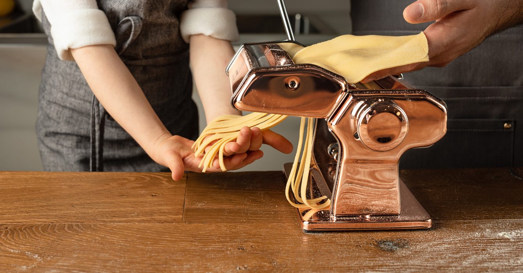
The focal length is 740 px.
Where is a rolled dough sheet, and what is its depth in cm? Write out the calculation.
Position in the image: (364, 54)
Opposite edges: (292, 59), (427, 48)
Span in pixels = √((427 - 292)² + (59 - 48)²) = 135 px
Real span ≈ 15.8 cm
Depth = focal length · real span / span in pixels = 740 · 15.8 / 135 = 86.6 cm
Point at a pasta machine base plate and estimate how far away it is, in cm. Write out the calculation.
Position in the image: (364, 221)
Opposite edges: (297, 210), (431, 219)
Span in pixels = √((431 - 297)² + (219 - 210)²) = 134 px
Real span ≈ 16.0 cm
Depth = focal length · real span / span in pixels = 740 · 16.0 / 134 = 88.4 cm
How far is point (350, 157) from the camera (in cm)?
85.9
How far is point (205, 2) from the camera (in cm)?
120.5
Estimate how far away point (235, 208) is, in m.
0.919
